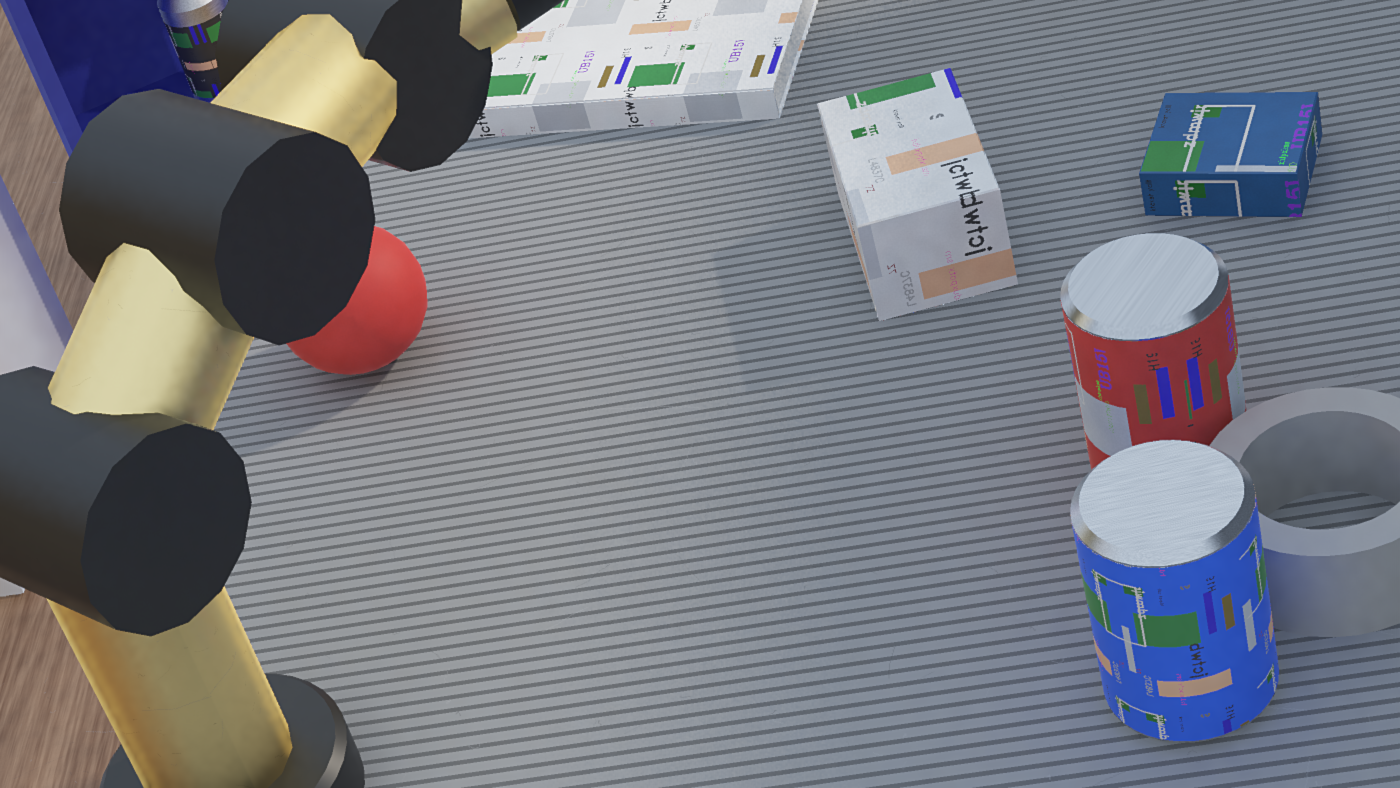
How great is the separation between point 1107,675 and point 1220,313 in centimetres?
17.0

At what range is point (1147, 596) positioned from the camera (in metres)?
1.094

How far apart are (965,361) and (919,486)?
0.303ft

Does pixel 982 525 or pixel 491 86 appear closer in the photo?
pixel 982 525

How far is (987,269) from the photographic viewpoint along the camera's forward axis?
4.604 ft

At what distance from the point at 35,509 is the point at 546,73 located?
627mm

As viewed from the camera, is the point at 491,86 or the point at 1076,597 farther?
the point at 491,86

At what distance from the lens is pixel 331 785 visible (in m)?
1.200

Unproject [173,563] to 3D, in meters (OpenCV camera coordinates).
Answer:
(-0.211, 0.068, 1.103)

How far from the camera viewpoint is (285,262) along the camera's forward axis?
1110 millimetres

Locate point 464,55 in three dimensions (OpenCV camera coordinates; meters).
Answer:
(-0.110, -0.157, 1.282)

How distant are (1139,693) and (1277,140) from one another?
38.9cm

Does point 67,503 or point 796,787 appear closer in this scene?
point 67,503

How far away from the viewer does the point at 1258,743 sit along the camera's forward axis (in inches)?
44.92

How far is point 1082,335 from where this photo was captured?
1.208 metres

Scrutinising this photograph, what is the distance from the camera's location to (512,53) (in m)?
1.662

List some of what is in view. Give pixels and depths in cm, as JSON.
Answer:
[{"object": "can", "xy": [1176, 590], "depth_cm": 108.9}]

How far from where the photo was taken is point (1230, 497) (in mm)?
1097
